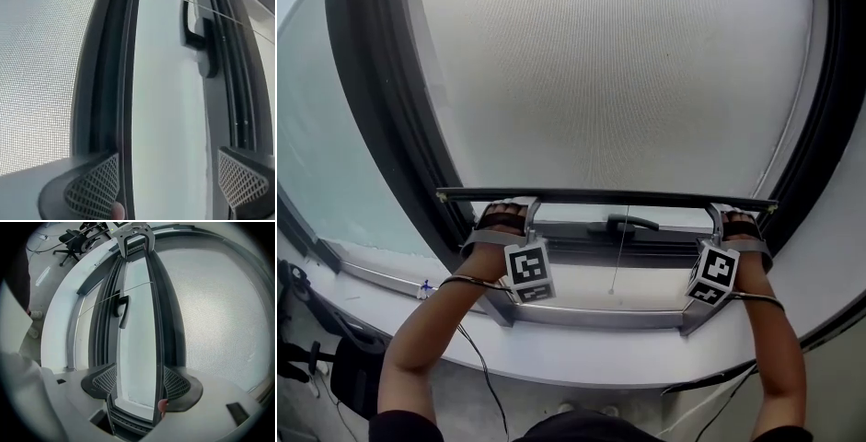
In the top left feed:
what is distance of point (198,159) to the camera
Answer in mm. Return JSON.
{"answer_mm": 195}
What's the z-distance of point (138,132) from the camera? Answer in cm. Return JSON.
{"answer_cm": 18.0}
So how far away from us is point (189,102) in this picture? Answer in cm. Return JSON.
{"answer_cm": 19.9}
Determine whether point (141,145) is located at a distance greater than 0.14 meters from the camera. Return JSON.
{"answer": true}
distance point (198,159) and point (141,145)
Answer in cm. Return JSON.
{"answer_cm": 9.7}
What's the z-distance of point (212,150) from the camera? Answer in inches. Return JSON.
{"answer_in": 7.7}
